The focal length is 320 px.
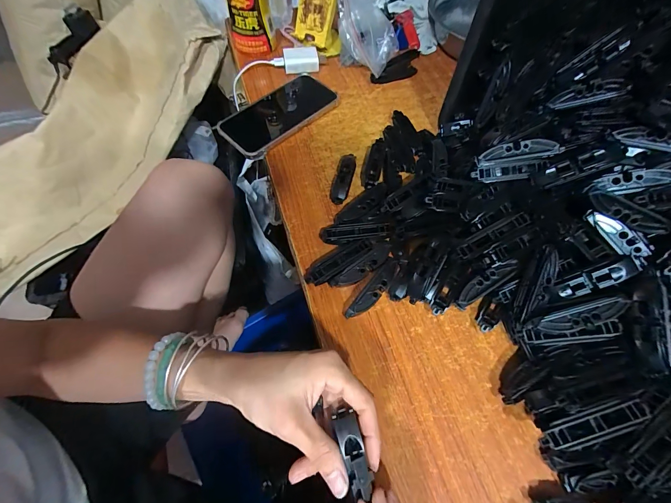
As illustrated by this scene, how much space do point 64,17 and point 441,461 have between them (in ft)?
4.80

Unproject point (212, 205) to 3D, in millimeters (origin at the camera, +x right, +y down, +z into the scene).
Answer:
(-145, -55, 379)

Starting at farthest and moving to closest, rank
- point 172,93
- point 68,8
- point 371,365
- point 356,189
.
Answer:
1. point 68,8
2. point 172,93
3. point 356,189
4. point 371,365

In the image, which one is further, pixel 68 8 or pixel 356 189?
pixel 68 8

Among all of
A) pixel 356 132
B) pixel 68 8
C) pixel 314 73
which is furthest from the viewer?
pixel 68 8

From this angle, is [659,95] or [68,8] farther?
[68,8]

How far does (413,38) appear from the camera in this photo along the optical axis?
52.2 centimetres

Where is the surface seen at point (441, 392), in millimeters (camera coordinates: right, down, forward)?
(98, 129, 298)

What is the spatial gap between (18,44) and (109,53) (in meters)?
0.78

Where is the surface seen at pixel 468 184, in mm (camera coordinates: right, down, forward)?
(143, -72, 337)

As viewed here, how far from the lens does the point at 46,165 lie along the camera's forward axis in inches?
25.07

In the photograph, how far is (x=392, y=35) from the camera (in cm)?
46.6

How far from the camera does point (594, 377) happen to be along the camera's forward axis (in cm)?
25.5

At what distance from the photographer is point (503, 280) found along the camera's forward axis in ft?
1.02

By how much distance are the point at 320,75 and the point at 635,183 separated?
0.43 m

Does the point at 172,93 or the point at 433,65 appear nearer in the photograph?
the point at 433,65

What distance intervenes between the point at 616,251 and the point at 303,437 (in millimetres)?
303

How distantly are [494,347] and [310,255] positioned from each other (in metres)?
0.21

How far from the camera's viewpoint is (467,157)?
1.241 feet

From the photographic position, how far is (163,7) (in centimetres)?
64.5

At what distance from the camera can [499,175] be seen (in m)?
0.33

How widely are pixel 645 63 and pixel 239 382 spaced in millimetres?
443

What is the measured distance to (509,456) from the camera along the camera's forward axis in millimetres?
276
